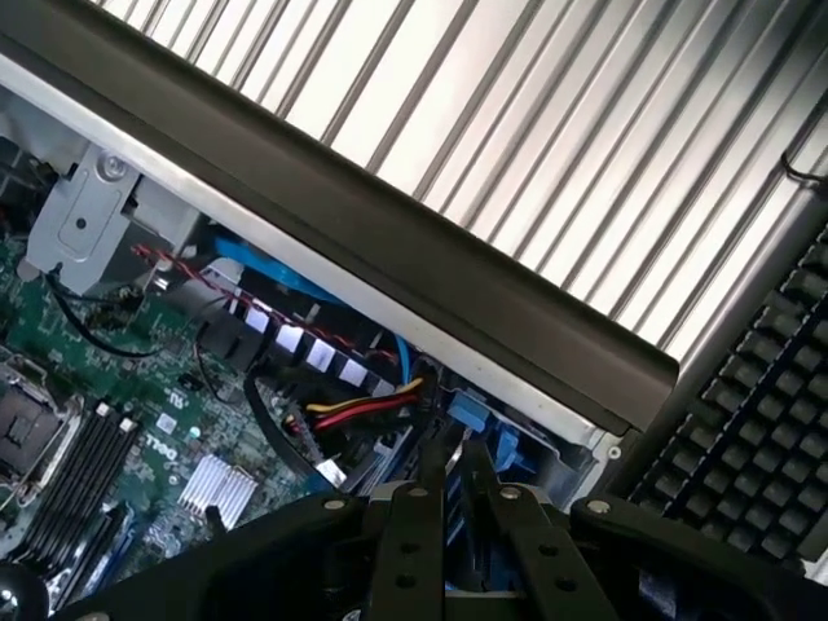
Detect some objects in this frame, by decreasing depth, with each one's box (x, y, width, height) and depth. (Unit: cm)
1. green motherboard: [0, 242, 307, 338], 37.1 cm
2. silver heatsink: [179, 455, 78, 74], 36.2 cm

